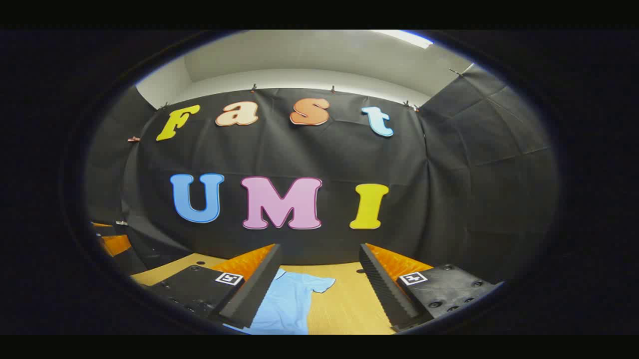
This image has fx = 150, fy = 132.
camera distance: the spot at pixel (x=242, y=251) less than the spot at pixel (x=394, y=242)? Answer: yes
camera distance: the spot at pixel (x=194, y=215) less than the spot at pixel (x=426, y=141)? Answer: yes
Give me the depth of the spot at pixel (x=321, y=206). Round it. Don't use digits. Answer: twenty-seven inches
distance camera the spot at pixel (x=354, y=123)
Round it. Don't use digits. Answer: twenty-five inches
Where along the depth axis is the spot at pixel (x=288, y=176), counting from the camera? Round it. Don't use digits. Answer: twenty-five inches
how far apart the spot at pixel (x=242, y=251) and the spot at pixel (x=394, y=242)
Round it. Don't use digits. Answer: thirty-four inches
